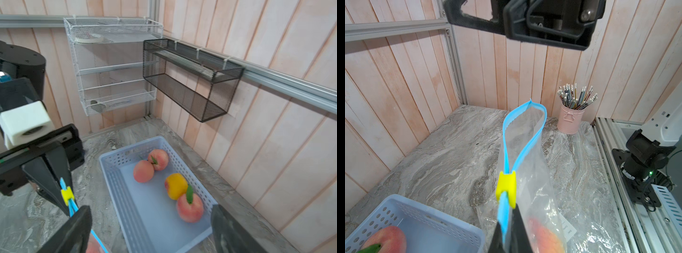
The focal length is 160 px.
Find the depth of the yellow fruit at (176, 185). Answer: 50.0 centimeters
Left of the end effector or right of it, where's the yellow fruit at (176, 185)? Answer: right
